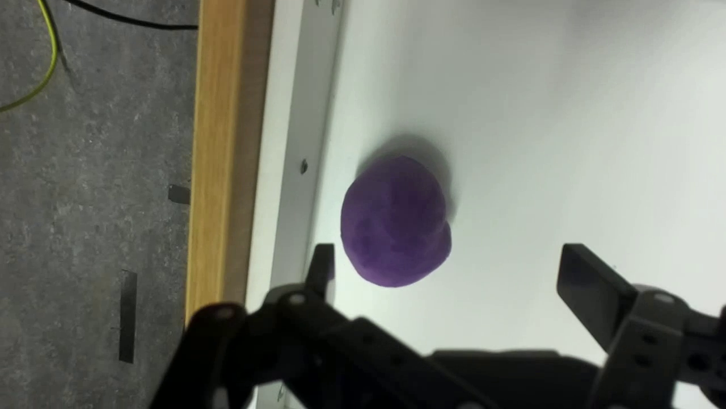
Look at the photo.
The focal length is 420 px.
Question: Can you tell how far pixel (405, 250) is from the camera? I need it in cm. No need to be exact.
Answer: 27 centimetres.

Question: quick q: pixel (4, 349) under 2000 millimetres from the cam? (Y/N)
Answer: Y.

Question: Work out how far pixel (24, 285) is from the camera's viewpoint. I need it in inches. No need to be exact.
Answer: 52 inches.

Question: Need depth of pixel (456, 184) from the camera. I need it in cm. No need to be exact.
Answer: 30 centimetres.

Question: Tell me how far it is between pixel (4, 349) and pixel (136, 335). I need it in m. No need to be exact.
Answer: 0.51 metres.

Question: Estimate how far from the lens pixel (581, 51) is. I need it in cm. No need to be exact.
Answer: 25 centimetres.

